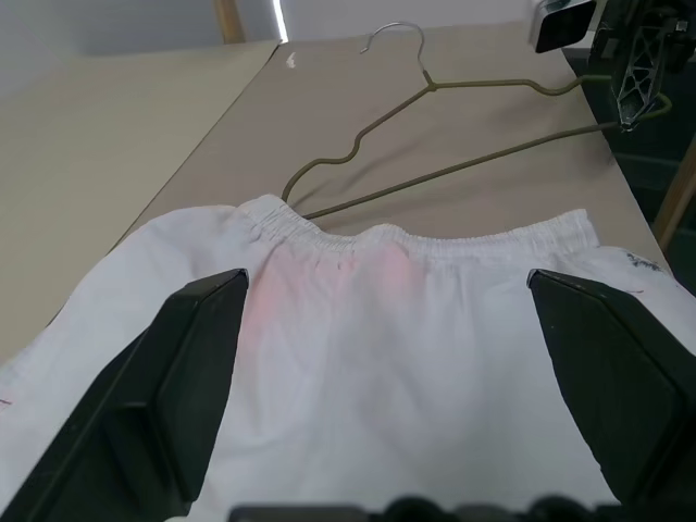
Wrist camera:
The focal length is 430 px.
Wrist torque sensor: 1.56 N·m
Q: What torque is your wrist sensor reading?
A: 1.56 N·m
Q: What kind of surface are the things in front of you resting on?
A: They are resting on a plain, flat beige tabletop.
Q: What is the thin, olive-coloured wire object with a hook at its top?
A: A clothes hanger
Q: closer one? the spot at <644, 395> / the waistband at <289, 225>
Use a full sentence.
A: Depth-wise, of the spot at <644, 395> and the waistband at <289, 225>, the nearer is the spot at <644, 395>.
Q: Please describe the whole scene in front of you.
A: A white garment with a gathered elastic edge is spread out on a beige table, with a wire hanger lying just beyond it. My two dark gripper fingers reach in from the left and right over the fabric. Part of some other dark equipment shows at the top right.
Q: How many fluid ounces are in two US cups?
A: 16 fluid ounces
